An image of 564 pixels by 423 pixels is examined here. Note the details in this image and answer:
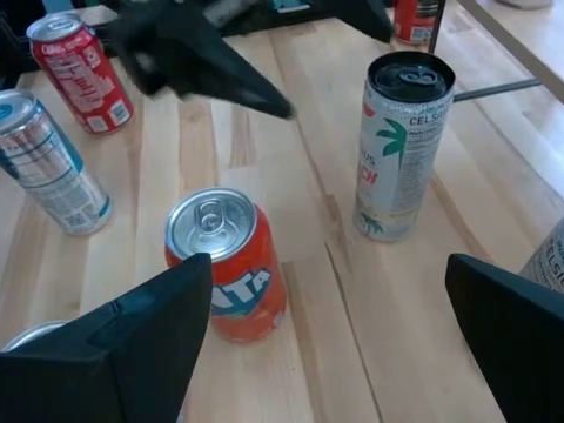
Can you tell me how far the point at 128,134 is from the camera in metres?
0.473

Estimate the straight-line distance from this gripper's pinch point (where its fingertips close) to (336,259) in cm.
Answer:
23.3

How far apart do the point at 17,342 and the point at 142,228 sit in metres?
0.193

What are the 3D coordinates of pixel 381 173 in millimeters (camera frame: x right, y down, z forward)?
(72, -28, 273)

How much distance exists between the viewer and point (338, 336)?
0.974 ft

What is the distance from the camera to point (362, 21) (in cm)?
24.4

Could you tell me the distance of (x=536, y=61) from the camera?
0.250m

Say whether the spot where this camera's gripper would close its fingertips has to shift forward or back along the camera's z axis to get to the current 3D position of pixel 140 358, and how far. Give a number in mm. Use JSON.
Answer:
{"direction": "back", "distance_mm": 40}

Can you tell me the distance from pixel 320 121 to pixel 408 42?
0.197 metres

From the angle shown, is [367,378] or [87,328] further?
[367,378]

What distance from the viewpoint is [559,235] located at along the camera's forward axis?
0.163 m

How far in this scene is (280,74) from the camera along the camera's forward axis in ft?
1.697

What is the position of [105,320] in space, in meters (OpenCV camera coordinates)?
(-0.031, 0.019, 0.069)

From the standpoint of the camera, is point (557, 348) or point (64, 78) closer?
point (557, 348)

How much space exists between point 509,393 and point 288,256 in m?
0.270

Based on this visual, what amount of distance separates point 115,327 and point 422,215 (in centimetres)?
33.2

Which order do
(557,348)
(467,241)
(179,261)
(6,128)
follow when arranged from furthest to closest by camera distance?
(467,241) → (6,128) → (179,261) → (557,348)

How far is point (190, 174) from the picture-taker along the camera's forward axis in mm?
420

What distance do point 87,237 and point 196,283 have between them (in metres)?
0.338

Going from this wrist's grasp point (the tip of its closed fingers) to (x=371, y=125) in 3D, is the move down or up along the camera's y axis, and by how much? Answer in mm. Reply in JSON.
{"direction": "up", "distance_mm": 75}

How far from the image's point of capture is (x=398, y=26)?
521 millimetres

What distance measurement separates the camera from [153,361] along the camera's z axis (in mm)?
73

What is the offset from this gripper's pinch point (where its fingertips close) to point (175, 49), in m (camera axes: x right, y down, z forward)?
(-0.073, -0.104, 0.096)

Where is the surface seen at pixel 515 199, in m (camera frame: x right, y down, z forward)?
(0.226, -0.012, 0.354)

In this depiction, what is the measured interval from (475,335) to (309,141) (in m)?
0.359

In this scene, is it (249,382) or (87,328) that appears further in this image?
(249,382)

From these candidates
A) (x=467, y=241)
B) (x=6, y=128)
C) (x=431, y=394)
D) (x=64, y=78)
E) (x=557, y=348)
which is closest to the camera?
(x=557, y=348)
